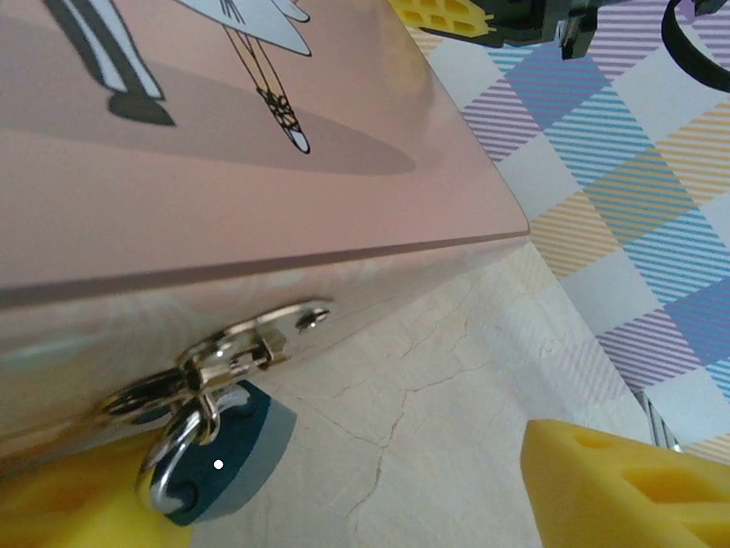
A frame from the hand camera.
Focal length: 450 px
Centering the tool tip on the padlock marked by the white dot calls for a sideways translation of 1.1 inches left.
